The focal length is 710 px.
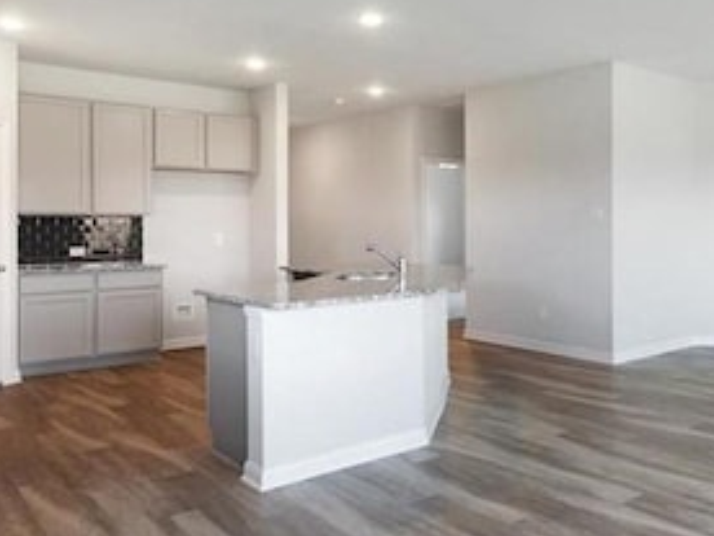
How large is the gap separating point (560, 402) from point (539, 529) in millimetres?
2021

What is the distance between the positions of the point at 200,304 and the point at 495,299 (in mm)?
2980

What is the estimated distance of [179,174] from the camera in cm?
742

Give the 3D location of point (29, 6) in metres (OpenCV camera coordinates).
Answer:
(-2.01, -1.67, 4.88)

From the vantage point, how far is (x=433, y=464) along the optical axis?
370 centimetres

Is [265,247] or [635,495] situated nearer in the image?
[635,495]

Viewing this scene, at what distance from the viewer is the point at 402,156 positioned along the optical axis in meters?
8.47

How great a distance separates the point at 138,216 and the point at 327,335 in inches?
158

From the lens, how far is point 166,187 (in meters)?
7.36

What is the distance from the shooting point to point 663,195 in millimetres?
6337

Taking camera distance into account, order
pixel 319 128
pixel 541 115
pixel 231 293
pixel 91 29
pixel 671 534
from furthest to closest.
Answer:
pixel 319 128 → pixel 541 115 → pixel 91 29 → pixel 231 293 → pixel 671 534

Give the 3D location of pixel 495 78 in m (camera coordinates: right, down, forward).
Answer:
(1.36, -1.83, 6.68)

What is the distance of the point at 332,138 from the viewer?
961 centimetres

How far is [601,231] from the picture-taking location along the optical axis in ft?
19.5

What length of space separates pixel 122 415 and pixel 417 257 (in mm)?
4181

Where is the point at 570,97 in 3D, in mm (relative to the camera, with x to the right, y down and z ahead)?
(1954, -1555, 6184)

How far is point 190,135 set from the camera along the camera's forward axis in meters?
7.12

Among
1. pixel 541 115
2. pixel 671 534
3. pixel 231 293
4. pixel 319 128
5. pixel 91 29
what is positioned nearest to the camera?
pixel 671 534

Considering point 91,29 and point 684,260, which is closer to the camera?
point 91,29

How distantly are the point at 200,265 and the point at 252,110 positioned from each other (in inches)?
65.7

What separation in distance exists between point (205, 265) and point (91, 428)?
3.12 meters

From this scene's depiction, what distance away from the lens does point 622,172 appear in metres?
5.91

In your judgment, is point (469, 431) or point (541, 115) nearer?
point (469, 431)
